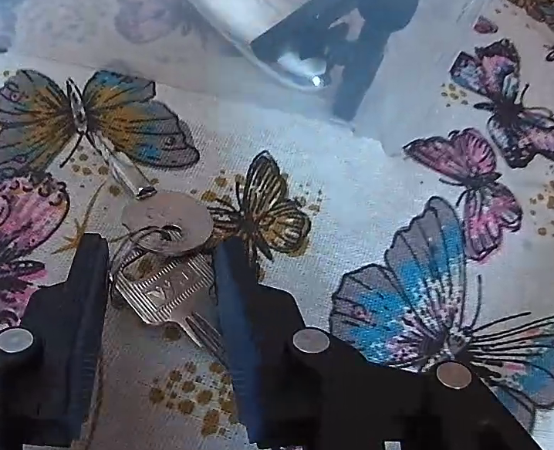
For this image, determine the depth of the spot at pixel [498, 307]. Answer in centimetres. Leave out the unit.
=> 15.2
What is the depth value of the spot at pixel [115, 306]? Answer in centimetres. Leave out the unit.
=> 12.7
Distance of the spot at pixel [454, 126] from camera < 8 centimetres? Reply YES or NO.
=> NO.
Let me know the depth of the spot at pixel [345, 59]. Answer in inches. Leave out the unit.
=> 5.8
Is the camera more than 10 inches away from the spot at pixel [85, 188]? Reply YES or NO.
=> NO.
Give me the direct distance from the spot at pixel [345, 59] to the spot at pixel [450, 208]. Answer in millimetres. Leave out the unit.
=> 67
